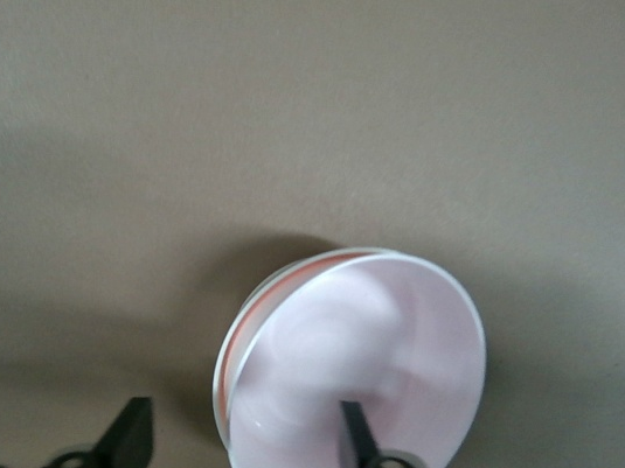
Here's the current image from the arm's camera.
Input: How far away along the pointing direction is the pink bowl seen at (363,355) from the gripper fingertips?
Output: 7 cm
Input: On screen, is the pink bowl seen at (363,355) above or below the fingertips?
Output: above
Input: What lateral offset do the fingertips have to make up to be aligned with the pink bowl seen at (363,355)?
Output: right: 6 cm
